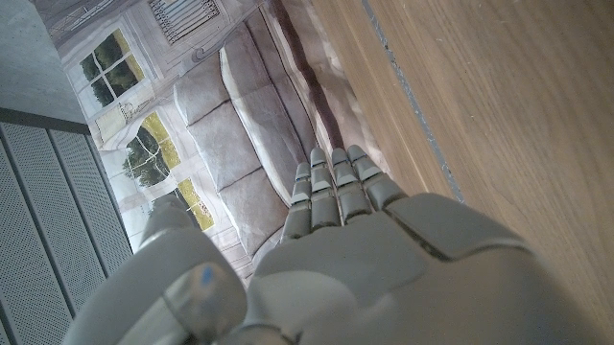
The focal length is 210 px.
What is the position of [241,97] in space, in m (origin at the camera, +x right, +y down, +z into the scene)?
(-0.162, -0.198, 0.567)

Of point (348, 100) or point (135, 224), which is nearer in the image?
point (348, 100)

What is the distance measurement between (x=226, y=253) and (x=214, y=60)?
1.616 ft

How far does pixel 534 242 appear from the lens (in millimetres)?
222

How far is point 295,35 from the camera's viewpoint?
588mm

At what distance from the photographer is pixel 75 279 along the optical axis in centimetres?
108.9

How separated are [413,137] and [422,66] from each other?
134mm

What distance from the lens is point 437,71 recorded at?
0.250 meters

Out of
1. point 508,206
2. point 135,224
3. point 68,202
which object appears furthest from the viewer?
point 68,202

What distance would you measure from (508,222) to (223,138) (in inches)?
23.02

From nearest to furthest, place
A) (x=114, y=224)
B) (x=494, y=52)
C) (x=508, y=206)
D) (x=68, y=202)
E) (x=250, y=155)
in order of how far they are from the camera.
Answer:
(x=494, y=52) < (x=508, y=206) < (x=250, y=155) < (x=68, y=202) < (x=114, y=224)

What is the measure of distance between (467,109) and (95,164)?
1.945 meters

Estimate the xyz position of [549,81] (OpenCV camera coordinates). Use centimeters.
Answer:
(17.2, -6.2, 14.9)

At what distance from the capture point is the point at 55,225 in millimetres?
1100

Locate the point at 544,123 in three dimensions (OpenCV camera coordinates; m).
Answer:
(0.185, -0.039, 0.163)

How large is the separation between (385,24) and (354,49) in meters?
0.158

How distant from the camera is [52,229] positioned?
3.564 ft

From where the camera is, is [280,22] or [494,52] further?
[280,22]

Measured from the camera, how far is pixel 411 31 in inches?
10.44

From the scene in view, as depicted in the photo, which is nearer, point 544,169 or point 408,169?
point 544,169

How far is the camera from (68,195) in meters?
1.204

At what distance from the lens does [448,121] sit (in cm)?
27.1

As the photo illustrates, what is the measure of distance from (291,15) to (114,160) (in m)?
0.696
